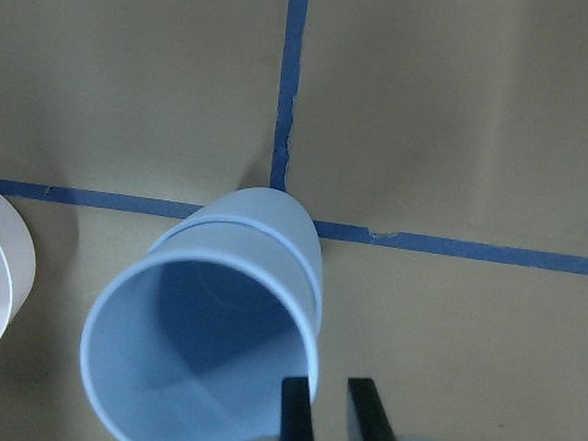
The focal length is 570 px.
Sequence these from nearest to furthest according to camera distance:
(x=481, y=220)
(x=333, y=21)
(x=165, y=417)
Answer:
1. (x=165, y=417)
2. (x=333, y=21)
3. (x=481, y=220)

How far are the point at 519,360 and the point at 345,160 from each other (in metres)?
0.15

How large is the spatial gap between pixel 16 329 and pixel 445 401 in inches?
10.96

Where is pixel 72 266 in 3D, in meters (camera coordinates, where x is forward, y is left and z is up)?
(0.351, 0.138, -0.029)

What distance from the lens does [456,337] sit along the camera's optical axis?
333mm

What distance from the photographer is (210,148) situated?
12.58 inches

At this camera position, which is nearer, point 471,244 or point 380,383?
point 471,244

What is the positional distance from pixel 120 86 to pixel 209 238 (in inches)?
6.17

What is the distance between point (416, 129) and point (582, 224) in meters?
0.10

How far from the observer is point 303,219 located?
0.29m

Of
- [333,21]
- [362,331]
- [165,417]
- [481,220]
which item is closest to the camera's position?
[165,417]

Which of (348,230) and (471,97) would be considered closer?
(471,97)

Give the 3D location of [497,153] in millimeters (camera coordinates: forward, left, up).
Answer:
(300, -108, 35)

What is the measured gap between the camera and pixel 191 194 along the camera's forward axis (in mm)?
329

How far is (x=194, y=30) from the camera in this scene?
0.30 m

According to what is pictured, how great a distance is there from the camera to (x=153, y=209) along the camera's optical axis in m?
0.33

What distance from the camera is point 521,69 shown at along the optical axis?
0.940ft

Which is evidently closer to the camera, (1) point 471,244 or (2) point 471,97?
(2) point 471,97

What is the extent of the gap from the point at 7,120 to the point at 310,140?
0.18 m

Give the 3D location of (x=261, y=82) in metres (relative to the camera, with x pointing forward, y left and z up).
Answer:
(0.305, 0.017, 0.075)

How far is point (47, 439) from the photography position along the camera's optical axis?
39.5 centimetres

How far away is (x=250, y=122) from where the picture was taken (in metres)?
0.31

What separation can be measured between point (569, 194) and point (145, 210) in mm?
237
